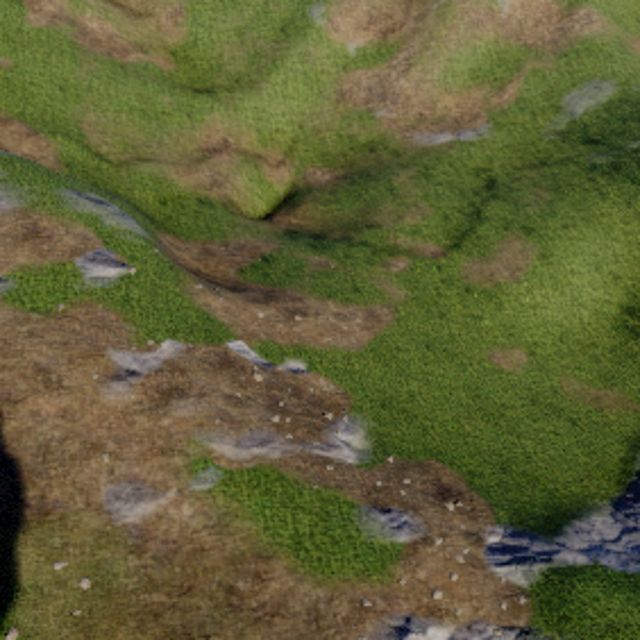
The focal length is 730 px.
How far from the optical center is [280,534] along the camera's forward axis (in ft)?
61.9

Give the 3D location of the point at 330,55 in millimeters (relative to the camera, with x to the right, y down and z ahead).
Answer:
(707, -16546, 46718)

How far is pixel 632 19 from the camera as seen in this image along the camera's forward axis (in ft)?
163

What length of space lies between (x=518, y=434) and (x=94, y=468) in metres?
15.6

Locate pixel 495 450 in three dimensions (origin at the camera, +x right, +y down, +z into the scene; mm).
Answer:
(6385, 4781, 25903)

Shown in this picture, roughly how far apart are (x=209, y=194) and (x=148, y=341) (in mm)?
16909

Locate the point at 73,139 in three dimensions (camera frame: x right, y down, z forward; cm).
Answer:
(-1218, -884, 3688)

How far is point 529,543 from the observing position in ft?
68.6

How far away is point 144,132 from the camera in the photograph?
4009 centimetres

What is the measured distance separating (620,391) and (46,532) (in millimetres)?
23281

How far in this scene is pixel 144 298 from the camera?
25372mm

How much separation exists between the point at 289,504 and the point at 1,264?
12.8 m

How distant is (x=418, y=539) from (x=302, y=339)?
405 inches

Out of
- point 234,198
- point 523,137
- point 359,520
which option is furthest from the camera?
point 523,137

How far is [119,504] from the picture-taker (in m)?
18.6

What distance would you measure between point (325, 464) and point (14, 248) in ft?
42.8

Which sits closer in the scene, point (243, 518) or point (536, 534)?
point (243, 518)

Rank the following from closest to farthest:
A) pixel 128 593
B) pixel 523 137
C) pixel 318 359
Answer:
1. pixel 128 593
2. pixel 318 359
3. pixel 523 137

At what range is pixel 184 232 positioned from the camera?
34921mm

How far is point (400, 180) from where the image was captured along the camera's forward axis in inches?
1564

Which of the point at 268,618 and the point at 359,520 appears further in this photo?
the point at 359,520

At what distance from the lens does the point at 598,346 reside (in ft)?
106

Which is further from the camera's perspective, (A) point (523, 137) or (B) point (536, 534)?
(A) point (523, 137)
